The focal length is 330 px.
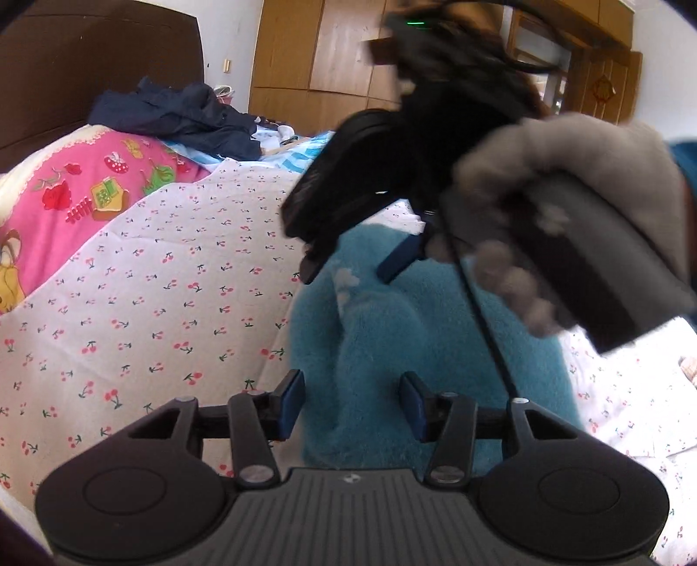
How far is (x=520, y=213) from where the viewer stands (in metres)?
0.109

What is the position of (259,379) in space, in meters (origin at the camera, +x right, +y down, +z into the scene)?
(-0.067, 0.057, 0.228)

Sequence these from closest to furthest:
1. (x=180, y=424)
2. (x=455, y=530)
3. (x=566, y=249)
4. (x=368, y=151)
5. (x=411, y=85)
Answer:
1. (x=455, y=530)
2. (x=180, y=424)
3. (x=566, y=249)
4. (x=411, y=85)
5. (x=368, y=151)

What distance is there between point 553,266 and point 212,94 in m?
0.982

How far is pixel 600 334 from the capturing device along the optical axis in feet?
0.282

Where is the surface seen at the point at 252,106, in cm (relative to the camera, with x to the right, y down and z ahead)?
(-71.7, -142.5, 197.1)

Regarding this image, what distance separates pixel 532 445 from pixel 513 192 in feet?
0.300

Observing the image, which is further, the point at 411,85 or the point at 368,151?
the point at 368,151

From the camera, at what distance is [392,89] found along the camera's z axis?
1863 millimetres

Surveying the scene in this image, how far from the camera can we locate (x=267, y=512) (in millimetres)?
48

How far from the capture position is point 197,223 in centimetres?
40.6

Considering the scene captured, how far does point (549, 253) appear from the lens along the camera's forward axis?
10.1 cm

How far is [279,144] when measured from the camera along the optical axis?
38.86 inches

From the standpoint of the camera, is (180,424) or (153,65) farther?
(153,65)

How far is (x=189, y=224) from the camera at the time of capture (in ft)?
1.313

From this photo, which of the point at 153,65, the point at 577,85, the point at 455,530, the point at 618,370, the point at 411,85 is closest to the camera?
the point at 455,530

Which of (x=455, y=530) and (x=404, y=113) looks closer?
(x=455, y=530)

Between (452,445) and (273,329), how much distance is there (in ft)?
0.731

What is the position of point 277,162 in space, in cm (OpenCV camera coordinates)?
(-17.7, -33.7, 72.1)

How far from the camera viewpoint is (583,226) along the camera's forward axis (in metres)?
0.089

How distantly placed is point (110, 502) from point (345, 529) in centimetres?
4.6

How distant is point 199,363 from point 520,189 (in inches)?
9.44

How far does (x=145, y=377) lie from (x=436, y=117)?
10.01 inches
